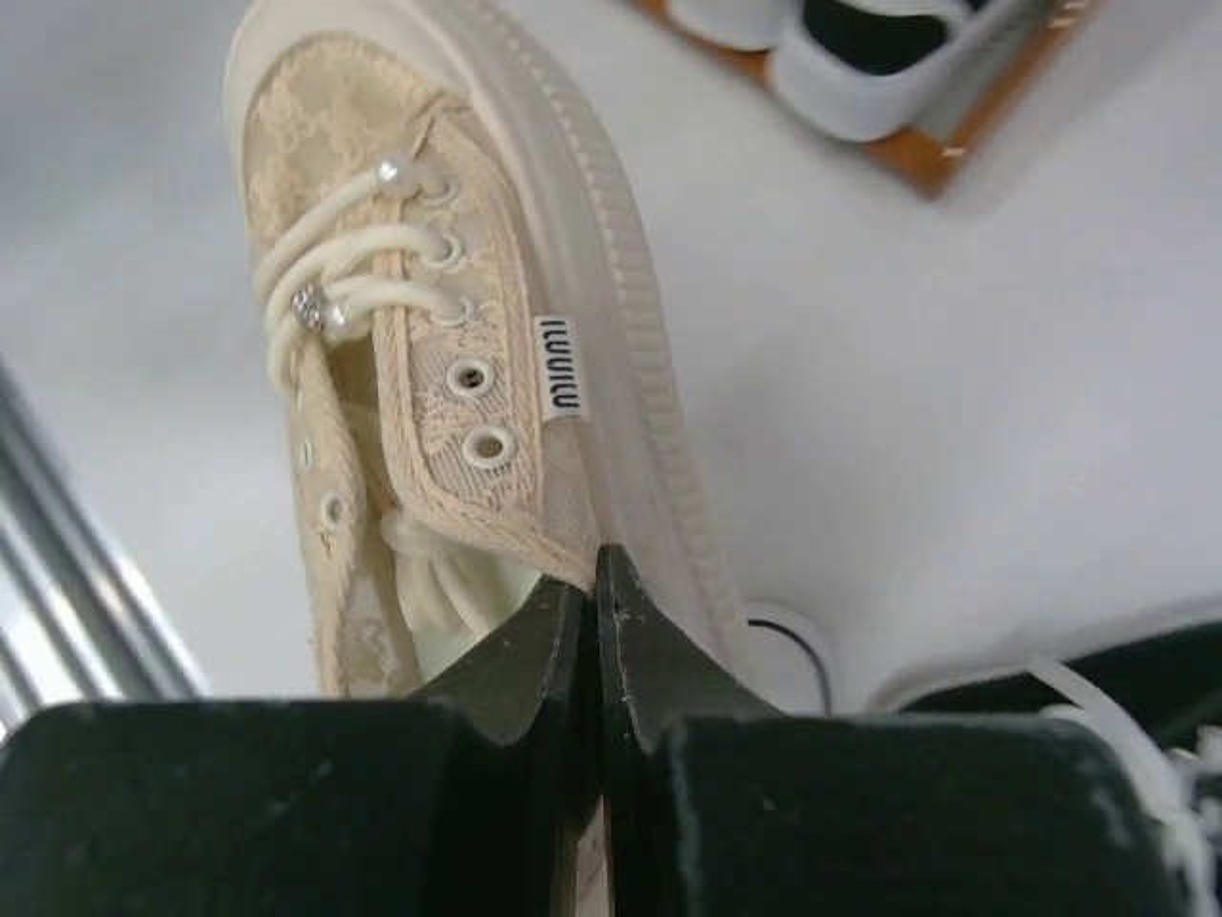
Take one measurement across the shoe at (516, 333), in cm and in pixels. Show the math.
Real size: about 9.0 cm
Edges: (271, 375), (659, 310)
Size in the image = sqrt((659 - 271)^2 + (375 - 310)^2) = 393 px
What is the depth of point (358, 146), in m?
0.171
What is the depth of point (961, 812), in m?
0.031
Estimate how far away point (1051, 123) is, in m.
0.392
